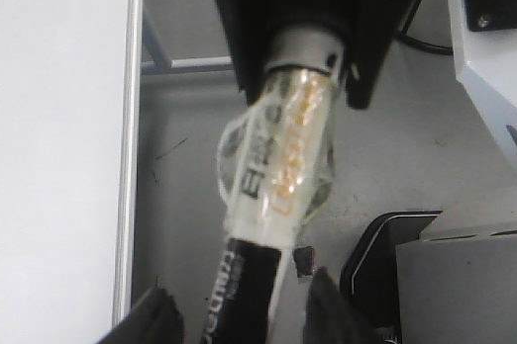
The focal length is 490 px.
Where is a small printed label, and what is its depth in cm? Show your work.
Pixel: (236, 328)
Opposite edges: (209, 305), (267, 317)
Size in the image = √((267 - 209)² + (317 - 305)²) = 59 px
True size ≈ 1.4 cm
Distance = focal length · true size / size in the image = 490 · 1.4 / 59 = 11.6 cm
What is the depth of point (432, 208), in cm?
101.0
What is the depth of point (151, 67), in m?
1.052
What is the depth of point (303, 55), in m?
0.110
